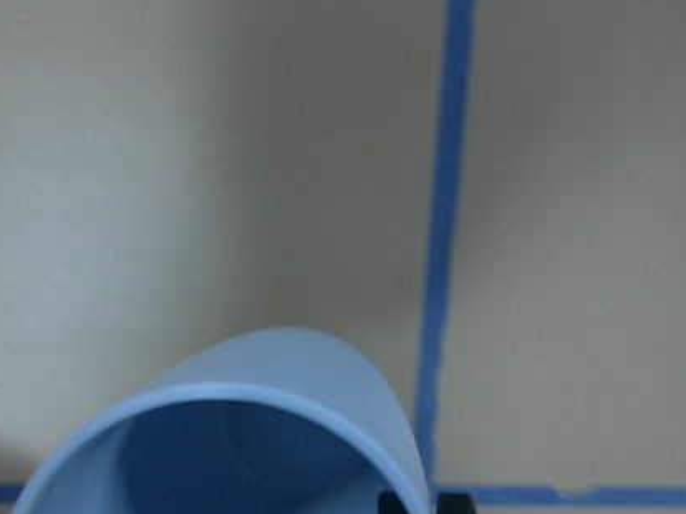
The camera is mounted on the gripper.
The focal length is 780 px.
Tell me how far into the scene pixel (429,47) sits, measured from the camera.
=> 284 mm.
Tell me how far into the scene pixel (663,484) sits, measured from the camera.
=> 327 mm.
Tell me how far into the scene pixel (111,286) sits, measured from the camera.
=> 309 mm.
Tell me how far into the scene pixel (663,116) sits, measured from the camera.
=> 288 mm.
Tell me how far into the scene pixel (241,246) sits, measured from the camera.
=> 304 mm.
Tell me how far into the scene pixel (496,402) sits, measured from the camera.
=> 319 mm.
